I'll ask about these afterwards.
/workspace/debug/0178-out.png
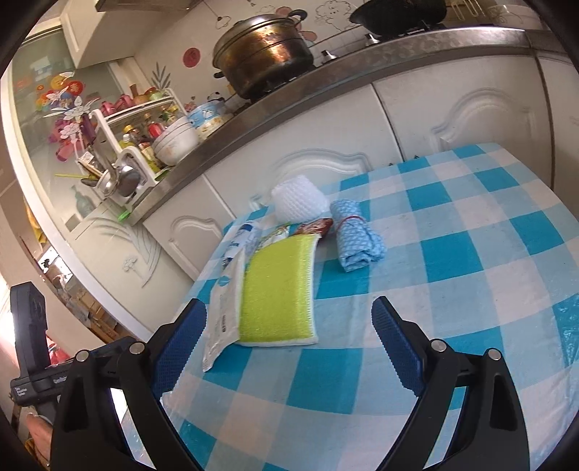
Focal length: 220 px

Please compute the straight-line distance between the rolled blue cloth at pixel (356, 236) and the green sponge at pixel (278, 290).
93 mm
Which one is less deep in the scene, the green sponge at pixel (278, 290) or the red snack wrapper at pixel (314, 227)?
the green sponge
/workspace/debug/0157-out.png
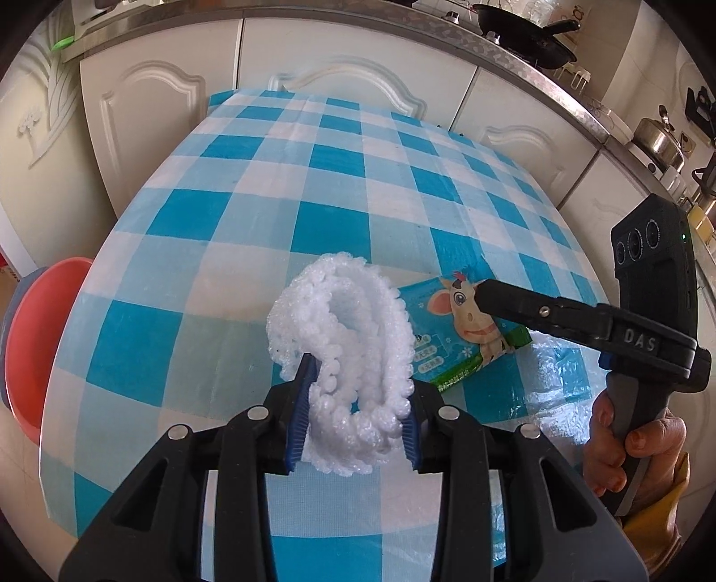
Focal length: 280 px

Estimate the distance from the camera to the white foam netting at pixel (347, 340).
95 mm
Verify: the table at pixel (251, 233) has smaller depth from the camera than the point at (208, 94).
yes
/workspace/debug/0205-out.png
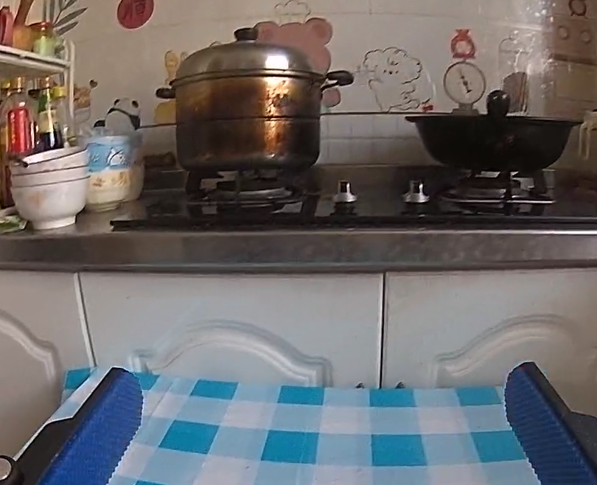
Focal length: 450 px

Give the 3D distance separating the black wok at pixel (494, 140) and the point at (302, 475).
537 mm
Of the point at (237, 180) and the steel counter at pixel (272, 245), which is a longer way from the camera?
the point at (237, 180)
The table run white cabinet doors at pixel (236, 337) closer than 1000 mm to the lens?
yes
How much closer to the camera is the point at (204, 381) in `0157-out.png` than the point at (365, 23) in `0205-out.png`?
837 mm
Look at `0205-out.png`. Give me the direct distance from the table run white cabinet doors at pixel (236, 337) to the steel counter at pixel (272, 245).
143 mm
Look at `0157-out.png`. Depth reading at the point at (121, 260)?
138 mm
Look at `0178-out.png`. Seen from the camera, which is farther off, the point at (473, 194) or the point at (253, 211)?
the point at (253, 211)
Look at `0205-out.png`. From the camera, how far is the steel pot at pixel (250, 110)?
667 mm
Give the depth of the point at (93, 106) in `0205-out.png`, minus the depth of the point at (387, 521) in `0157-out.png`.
953 mm
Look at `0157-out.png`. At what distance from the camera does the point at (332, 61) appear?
335 mm
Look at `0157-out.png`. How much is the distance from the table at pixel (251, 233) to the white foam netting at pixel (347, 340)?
123 mm
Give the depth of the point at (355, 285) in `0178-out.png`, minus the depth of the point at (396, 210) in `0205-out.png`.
-366 mm
